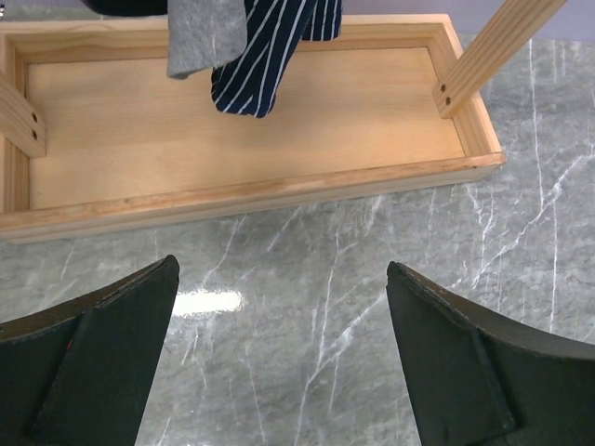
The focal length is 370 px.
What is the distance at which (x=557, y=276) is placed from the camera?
0.478 meters

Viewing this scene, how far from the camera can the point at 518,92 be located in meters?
0.563

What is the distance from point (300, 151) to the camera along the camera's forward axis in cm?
46.1

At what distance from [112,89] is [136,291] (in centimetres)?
42.1

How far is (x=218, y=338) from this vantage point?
15.17 inches

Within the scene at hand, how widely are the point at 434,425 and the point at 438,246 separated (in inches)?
15.28

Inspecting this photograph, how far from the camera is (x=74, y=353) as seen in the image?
0.267 feet

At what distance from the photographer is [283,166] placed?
45.1 cm

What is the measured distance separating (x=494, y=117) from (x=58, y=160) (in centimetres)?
58.7

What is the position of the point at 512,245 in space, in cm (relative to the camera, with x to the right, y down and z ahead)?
(28.8, 2.7, 48.0)

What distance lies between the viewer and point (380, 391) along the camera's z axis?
39.7 cm

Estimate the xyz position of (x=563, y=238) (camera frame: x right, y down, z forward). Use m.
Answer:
(0.370, 0.018, 0.497)

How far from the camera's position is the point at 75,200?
39.9 cm

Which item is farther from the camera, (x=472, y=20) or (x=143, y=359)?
(x=472, y=20)

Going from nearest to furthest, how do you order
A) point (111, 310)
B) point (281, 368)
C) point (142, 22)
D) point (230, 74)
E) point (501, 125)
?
point (111, 310)
point (230, 74)
point (281, 368)
point (142, 22)
point (501, 125)

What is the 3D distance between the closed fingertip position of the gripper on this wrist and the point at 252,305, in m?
0.265

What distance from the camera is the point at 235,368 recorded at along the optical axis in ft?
1.244

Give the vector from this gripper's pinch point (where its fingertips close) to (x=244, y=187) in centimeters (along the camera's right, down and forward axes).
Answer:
(-4.8, -5.8, 23.4)

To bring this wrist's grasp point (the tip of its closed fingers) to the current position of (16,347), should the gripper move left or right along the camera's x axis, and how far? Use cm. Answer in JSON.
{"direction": "left", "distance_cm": 4.4}

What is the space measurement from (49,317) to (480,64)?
0.491 meters

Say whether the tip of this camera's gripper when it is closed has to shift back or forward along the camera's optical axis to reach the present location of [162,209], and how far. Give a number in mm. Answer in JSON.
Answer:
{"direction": "forward", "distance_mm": 217}

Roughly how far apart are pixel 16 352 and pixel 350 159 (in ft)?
1.432

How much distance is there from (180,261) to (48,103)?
0.814ft

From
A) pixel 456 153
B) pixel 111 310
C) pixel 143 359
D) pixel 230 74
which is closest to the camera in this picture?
pixel 111 310

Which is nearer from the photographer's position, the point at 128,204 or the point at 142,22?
the point at 128,204

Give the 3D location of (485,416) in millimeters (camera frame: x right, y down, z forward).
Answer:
(40, 40, 76)

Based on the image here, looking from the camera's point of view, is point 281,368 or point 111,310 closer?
point 111,310
